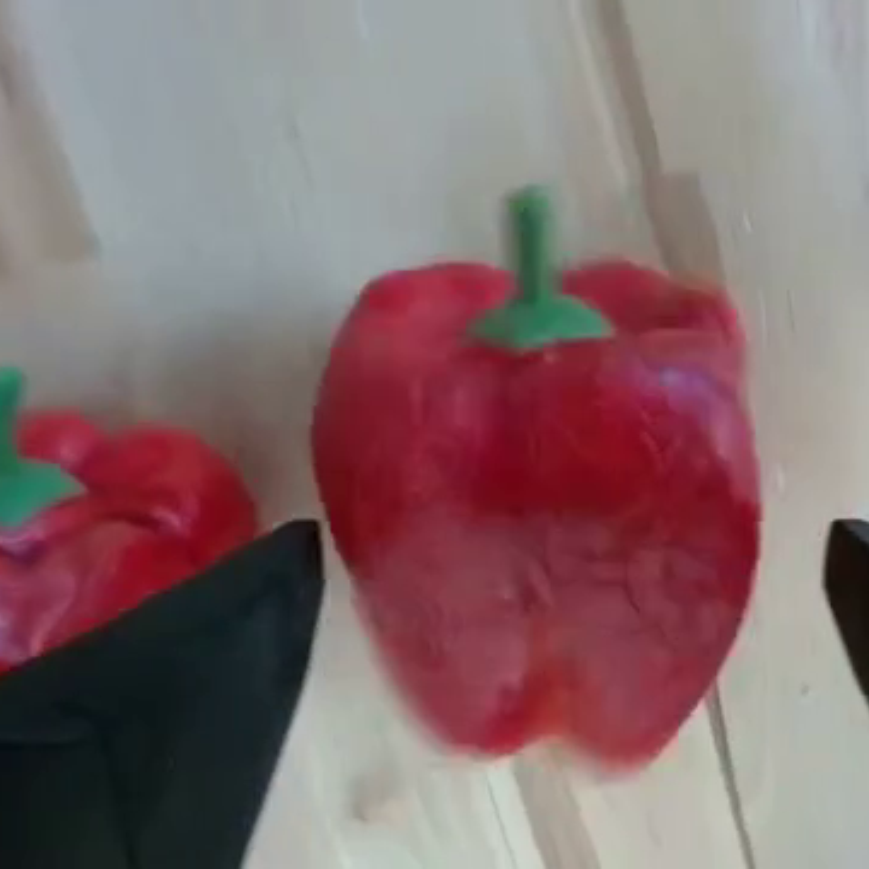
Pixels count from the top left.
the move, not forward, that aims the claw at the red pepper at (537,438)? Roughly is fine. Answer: Roughly 0 in left and 1 in up.
